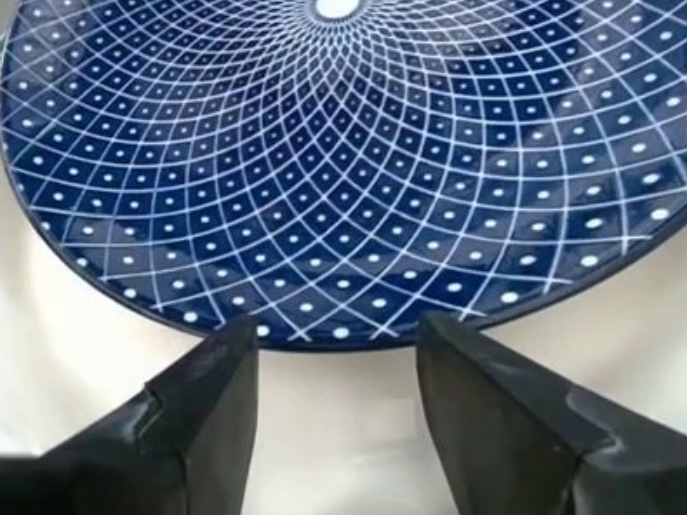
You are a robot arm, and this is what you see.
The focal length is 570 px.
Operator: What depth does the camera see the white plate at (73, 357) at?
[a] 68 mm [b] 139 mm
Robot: b
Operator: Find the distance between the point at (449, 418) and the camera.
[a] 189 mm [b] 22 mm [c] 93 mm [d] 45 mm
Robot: c
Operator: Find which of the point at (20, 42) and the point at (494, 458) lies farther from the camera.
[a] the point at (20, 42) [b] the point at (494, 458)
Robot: a
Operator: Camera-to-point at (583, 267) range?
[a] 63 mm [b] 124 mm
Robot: b
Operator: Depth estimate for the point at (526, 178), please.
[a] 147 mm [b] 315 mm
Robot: a
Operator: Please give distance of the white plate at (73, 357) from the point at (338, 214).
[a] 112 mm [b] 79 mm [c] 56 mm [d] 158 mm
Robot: b
